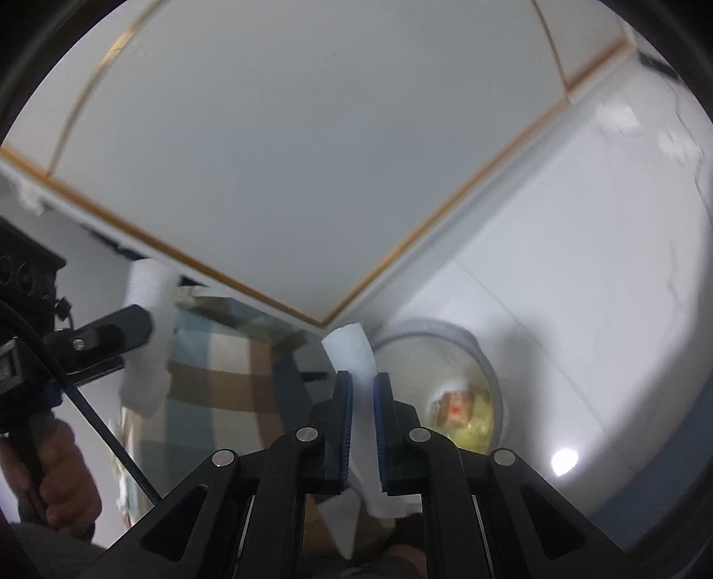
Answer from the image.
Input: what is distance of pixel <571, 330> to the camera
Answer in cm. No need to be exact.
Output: 35
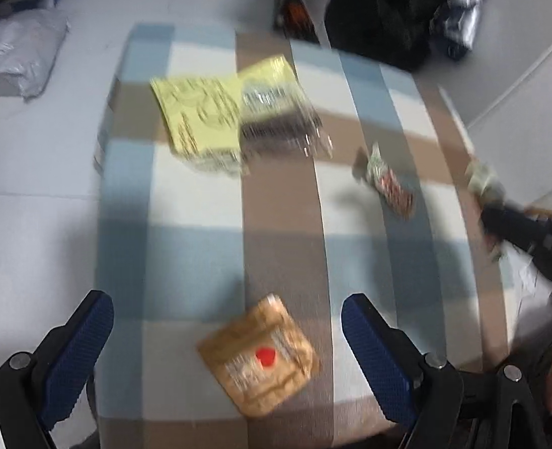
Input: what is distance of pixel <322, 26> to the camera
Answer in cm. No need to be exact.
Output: 89
